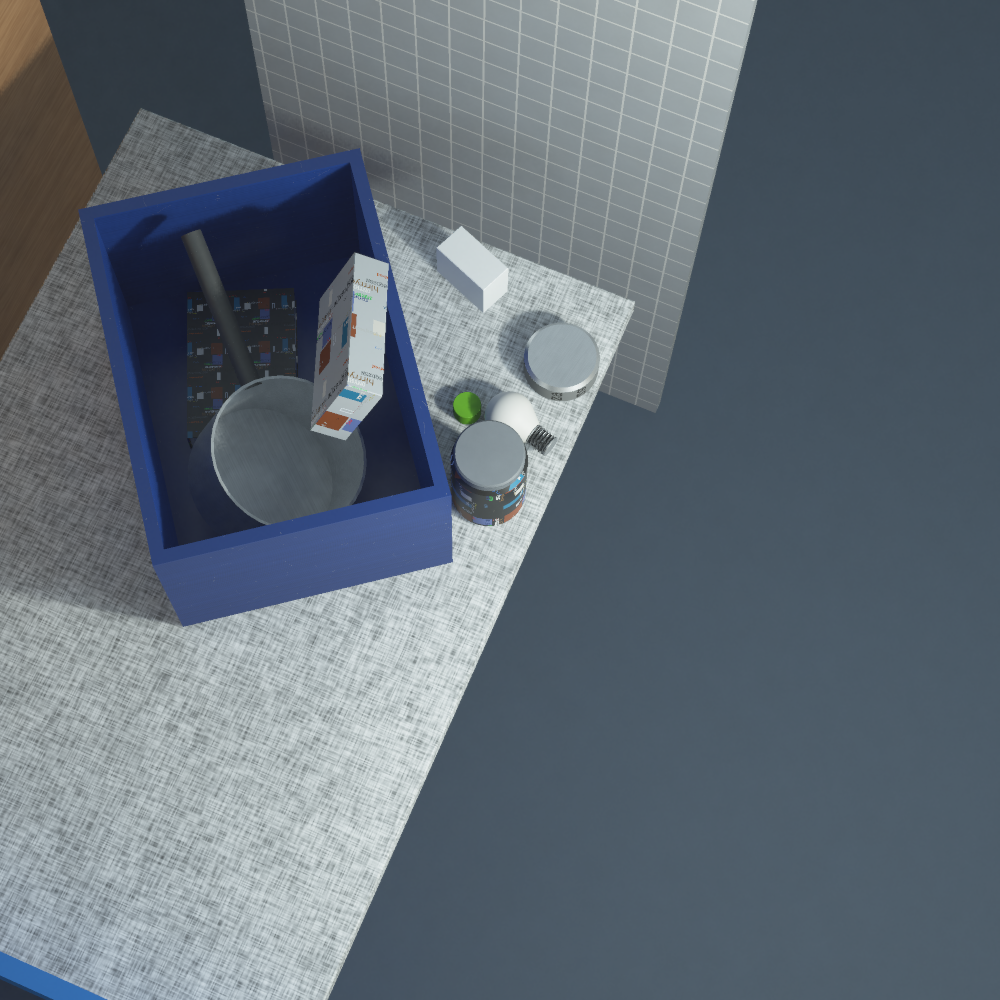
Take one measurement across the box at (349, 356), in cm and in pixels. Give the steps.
True size ≈ 19.2 cm
Edges: (344, 439), (357, 253)
Size in pixels = √((357 − 344)² + (439 − 253)²) = 186 px
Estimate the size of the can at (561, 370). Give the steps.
True size ≈ 8.8 cm
Edges: (561, 323), (561, 400)
Size in pixels = 400 − 323 = 77 px
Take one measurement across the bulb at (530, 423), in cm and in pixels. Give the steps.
True size ≈ 8.4 cm
Edges: (491, 399), (556, 439)
Size in pixels = √((556 − 491)² + (439 − 399)²) = 76 px
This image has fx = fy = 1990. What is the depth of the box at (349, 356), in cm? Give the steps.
Depth = focal length × true size / size in pixels = 1990 × 19.2 / 186 = 205.4 cm
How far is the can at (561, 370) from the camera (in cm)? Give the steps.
Depth = focal length × true size / size in pixels = 1990 × 8.8 / 77 = 227.4 cm
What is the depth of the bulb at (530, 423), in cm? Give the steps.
Depth = focal length × true size / size in pixels = 1990 × 8.4 / 76 = 219.9 cm
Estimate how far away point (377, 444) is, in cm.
221.7
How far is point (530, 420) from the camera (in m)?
2.19
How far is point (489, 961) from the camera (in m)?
2.96
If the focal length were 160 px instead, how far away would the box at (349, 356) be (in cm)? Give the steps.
Depth = focal length × true size / size in pixels = 160 × 19.2 / 186 = 16.5 cm
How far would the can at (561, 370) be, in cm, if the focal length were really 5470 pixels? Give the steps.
Depth = focal length × true size / size in pixels = 5470 × 8.8 / 77 = 625.1 cm
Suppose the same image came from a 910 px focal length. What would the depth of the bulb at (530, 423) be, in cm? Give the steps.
Depth = focal length × true size / size in pixels = 910 × 8.4 / 76 = 100.6 cm
